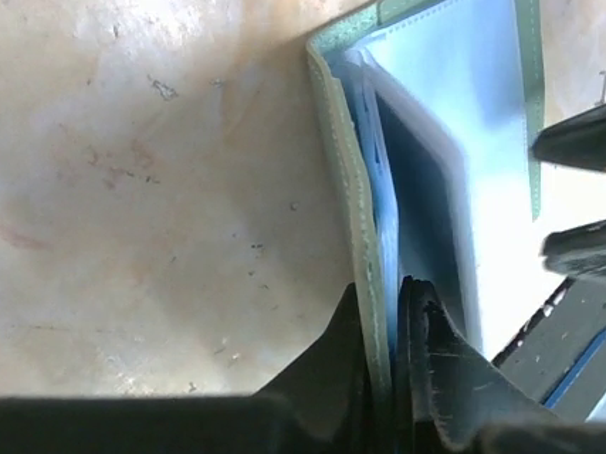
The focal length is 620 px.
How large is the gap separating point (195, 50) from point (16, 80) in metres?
0.033

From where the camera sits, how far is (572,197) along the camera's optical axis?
25.2 cm

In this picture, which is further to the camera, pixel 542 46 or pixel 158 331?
pixel 542 46

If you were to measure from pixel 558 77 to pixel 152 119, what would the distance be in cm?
15.3

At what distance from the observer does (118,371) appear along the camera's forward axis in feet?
0.480

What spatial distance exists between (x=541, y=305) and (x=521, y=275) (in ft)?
0.103

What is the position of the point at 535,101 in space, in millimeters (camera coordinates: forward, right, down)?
(205, 82, -44)

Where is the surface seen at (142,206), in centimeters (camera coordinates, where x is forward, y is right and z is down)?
(13.5, -3.3, -0.4)

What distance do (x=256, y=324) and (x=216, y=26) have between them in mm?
77

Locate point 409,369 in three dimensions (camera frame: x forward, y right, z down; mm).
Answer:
(96, 17, 22)

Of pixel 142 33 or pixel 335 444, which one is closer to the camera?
pixel 335 444

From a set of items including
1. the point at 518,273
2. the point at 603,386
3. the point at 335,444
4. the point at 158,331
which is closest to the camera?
the point at 335,444

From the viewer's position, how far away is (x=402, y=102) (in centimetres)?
14.2

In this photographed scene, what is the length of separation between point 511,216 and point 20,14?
0.174 m

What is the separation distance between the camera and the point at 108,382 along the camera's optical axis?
0.146 metres

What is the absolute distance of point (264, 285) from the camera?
0.164m

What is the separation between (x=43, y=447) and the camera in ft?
0.117

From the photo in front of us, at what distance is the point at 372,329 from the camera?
10.1 cm

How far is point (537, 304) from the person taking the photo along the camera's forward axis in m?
0.266

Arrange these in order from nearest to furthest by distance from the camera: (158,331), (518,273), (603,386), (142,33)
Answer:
(142,33)
(158,331)
(518,273)
(603,386)

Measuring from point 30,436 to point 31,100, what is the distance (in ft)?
0.300

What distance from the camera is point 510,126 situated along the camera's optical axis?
7.95 inches
